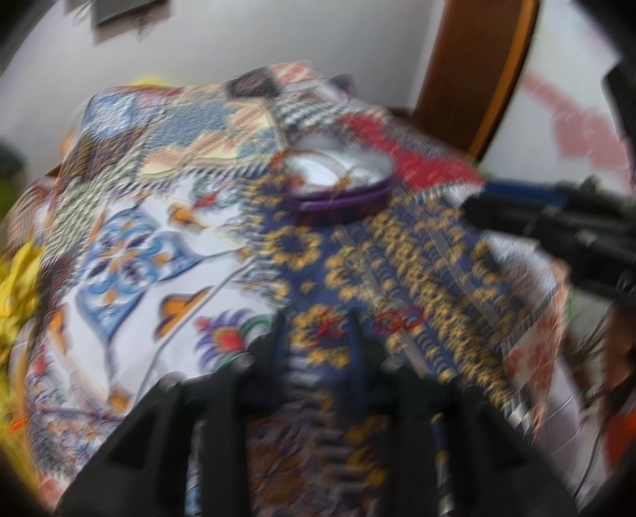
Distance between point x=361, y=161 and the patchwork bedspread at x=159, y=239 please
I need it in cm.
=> Around 18.5 cm.
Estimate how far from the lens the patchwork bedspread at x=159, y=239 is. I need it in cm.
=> Around 14.4 cm.
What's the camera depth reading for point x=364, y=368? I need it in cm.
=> Around 7.8 cm.
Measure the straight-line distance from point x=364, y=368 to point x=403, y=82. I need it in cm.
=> Around 222.2 cm.
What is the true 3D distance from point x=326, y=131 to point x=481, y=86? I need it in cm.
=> Around 176.2 cm.
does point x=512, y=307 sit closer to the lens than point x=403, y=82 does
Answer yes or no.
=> Yes.
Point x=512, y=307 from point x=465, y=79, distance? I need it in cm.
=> Around 194.8 cm.
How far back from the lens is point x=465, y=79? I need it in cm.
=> Around 120.6 cm.
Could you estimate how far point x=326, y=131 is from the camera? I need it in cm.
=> Around 27.8 cm.
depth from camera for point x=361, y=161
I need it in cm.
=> Around 21.8 cm.
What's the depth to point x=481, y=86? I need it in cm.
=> Around 112.3 cm.
